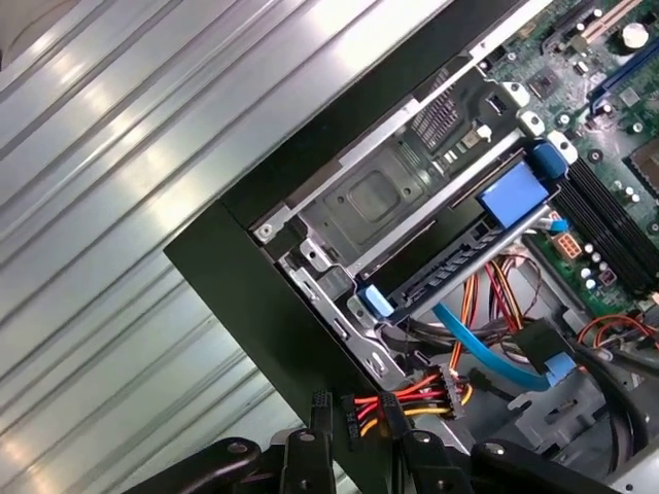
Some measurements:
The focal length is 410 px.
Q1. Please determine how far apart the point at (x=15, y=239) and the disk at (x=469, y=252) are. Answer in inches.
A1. 15.5 in

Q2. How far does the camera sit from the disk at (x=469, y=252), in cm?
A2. 20.3 cm

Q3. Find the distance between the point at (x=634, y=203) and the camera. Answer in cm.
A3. 32.5 cm

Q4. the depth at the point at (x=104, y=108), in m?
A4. 0.361 m

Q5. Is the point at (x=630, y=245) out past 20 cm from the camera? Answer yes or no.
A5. Yes

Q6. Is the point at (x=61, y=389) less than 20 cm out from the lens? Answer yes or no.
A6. No

